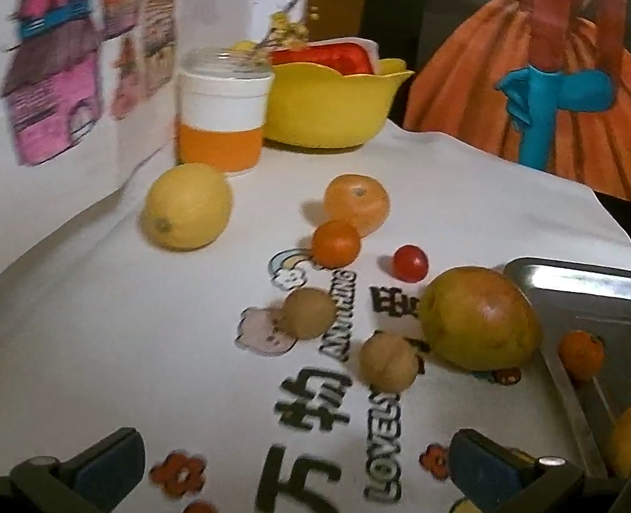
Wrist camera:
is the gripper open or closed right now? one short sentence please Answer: the gripper is open, with its two fingers spread apart.
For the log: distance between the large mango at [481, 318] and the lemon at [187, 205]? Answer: 179 mm
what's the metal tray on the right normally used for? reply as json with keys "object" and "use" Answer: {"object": "metal tray", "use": "holding or carrying food and other items"}
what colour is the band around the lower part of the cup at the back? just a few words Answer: bright orange
